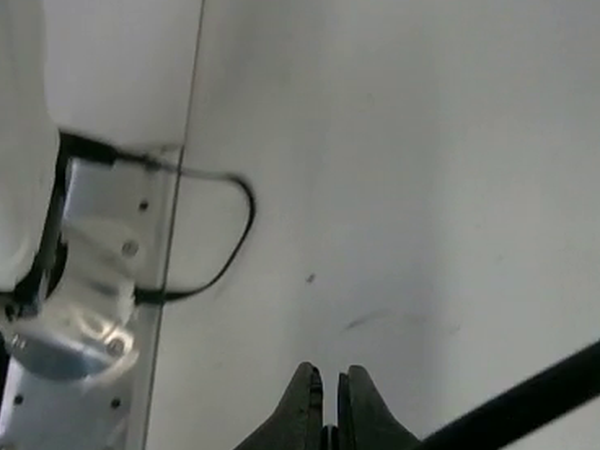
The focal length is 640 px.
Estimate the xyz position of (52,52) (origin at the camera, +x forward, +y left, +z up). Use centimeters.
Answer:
(46.0, 16.9, 11.7)

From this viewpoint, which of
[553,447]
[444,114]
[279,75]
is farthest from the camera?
[279,75]

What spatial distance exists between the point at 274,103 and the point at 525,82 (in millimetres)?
157

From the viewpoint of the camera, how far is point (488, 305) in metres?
0.35

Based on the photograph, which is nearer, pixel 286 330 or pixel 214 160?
pixel 286 330

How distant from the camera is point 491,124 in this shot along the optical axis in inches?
15.22

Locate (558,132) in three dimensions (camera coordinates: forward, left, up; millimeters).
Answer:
(376, -153, 55)

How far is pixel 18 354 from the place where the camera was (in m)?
0.37

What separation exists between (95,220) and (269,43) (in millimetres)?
163

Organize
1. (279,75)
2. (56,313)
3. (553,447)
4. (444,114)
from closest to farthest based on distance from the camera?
(553,447), (56,313), (444,114), (279,75)

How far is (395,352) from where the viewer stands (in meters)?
0.35

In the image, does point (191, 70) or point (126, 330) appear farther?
point (191, 70)

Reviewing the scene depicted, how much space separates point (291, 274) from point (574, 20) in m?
0.24

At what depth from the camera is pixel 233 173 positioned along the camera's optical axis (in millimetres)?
408

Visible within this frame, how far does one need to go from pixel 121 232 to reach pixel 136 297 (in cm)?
4.0

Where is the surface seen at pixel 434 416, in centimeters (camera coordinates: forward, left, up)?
(33.0, -7.1, -10.2)

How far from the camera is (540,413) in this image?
2.81 inches

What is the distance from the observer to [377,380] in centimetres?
34.3

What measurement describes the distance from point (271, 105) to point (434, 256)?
0.15m

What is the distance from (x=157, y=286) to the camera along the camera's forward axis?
0.39 meters

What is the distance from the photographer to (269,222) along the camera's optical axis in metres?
0.39

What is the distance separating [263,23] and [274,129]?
0.269ft
